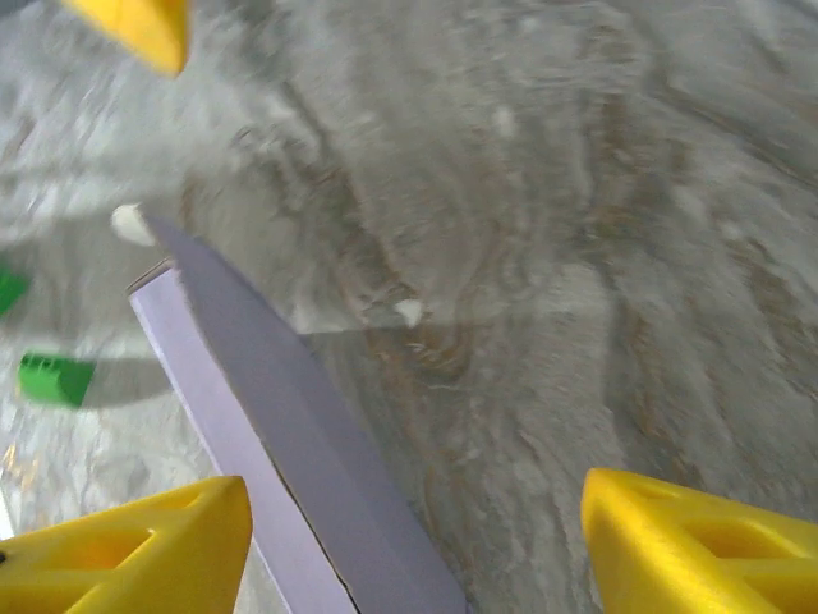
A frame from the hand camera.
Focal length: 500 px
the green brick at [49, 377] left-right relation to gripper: Left
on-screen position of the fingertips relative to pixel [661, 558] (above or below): Above
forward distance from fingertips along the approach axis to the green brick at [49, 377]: 21.0 cm
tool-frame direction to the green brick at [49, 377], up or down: Down
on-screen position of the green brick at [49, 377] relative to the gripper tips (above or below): Above
